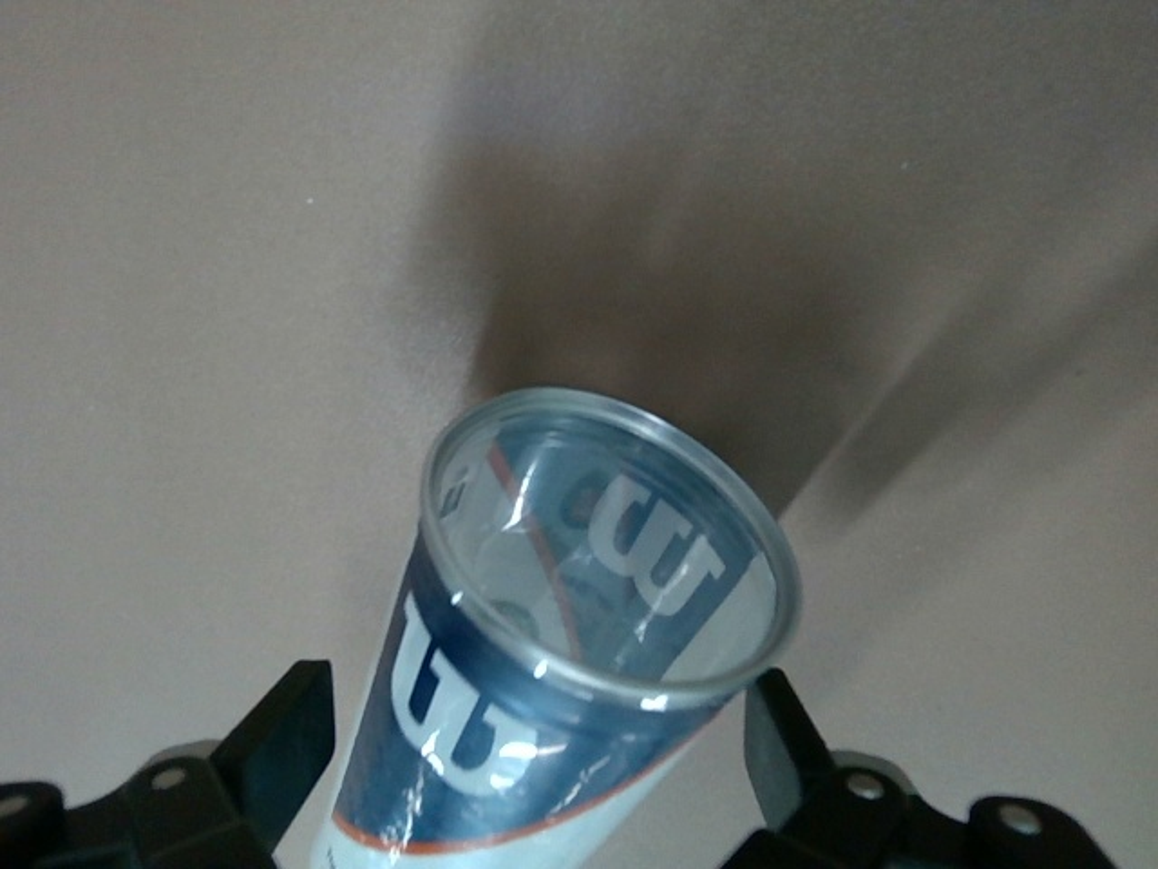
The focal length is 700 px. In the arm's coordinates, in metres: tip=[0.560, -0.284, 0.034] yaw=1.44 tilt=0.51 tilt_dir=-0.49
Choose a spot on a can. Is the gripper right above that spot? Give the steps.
Can: at (601, 583)
Spot straight below the gripper: (540, 707)
Offset right in the image ≈ 0.012 m
Offset up in the image ≈ 0.028 m
Image right, in the arm's axes = (cos(yaw), sin(yaw)) = (cos(1.44), sin(1.44)) = (0.130, 0.991)
Image up, in the arm's axes = (-sin(yaw), cos(yaw)) = (-0.991, 0.130)
Move = offset right × image right + offset up × image up = 0.012 × (0.130, 0.991) + 0.028 × (-0.991, 0.130) = (-0.026, 0.016) m
Goal = tip + move = (0.560, -0.284) + (-0.026, 0.016) = (0.534, -0.268) m
Distance to move = √((-0.026)² + 0.016²) = 0.031 m
Lined up (within 0.02 m)? 0.031 ≥ 0.02, so no
